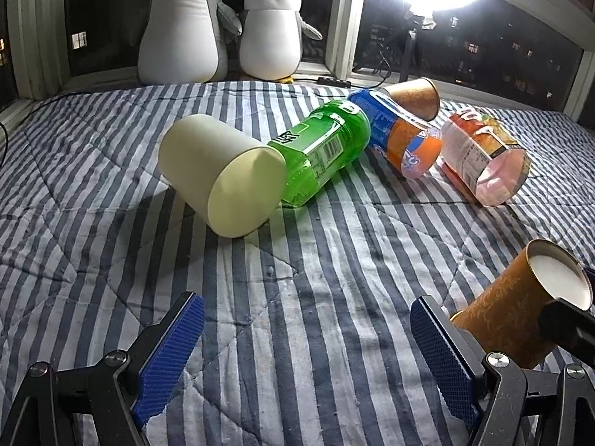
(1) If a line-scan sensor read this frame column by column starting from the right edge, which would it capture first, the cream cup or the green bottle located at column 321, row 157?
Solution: the green bottle
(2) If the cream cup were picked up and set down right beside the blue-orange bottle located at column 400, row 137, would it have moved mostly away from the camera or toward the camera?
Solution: away from the camera
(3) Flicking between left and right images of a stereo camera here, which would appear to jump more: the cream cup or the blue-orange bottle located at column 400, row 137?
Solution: the cream cup
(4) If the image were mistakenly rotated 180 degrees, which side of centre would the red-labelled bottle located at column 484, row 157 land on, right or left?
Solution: left
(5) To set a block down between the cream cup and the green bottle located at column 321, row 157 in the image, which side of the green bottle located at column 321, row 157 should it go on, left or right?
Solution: left
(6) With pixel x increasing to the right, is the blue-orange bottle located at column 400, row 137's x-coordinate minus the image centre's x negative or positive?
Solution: positive
